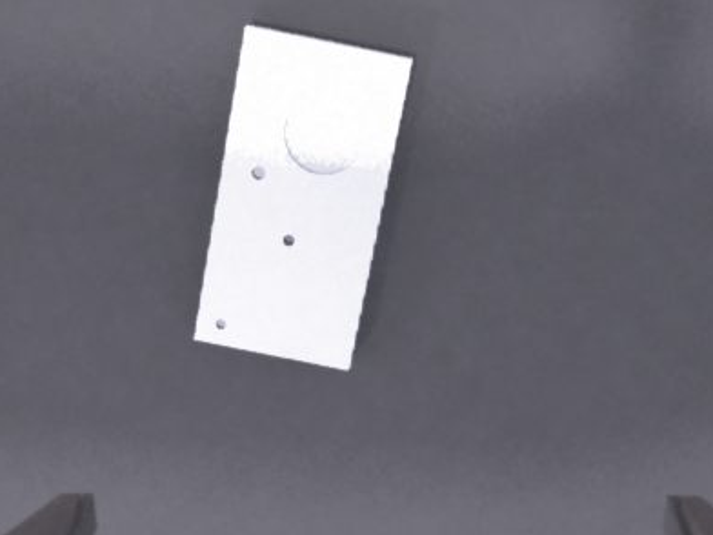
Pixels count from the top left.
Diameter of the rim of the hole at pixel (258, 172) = 0.5 centimeters
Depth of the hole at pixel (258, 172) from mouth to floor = 0.6 centimeters
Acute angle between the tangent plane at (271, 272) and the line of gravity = 90 deg
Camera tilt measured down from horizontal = 78 deg
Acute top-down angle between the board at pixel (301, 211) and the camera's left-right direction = 79 deg
